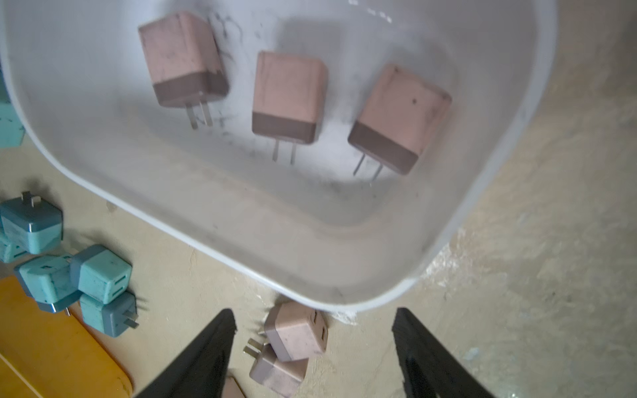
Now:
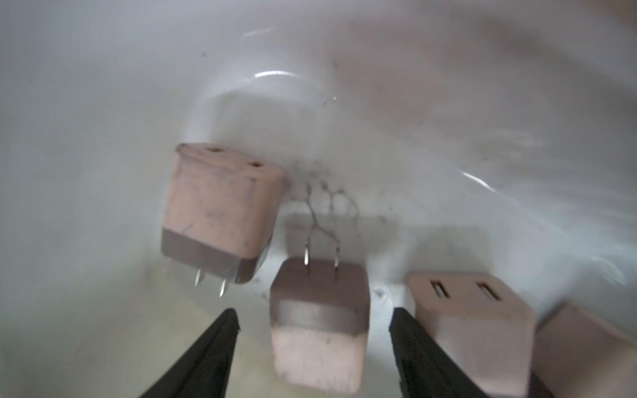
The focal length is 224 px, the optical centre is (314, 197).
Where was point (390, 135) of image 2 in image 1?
out of view
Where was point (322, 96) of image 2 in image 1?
out of view
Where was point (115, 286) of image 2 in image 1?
[95, 99]
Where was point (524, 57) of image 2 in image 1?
out of view
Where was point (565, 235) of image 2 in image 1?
[376, 21]
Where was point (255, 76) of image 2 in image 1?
out of view
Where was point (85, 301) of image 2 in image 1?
[75, 97]
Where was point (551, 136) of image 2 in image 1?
out of view
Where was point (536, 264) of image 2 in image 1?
[363, 51]
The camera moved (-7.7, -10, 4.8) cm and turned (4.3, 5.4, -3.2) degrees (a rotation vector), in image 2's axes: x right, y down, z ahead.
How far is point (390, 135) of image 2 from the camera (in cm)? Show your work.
Match in image 1: out of view, so can't triangulate
Depth ~ 9.4 cm
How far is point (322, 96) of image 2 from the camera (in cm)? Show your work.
Match in image 1: out of view, so can't triangulate
Depth ~ 9.4 cm
